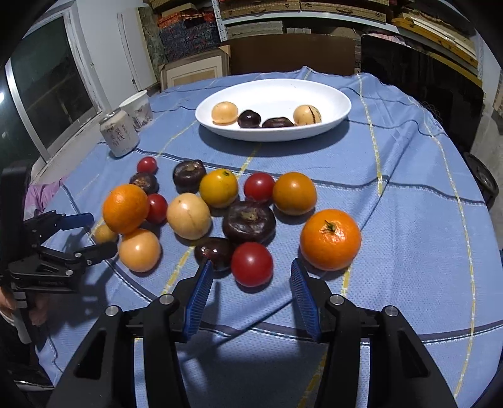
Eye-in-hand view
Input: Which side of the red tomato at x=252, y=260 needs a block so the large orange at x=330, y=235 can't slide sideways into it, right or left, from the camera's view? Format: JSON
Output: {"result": "right"}
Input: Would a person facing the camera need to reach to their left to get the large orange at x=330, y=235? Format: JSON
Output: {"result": "yes"}
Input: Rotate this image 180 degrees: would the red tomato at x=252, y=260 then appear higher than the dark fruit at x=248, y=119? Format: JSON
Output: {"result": "yes"}
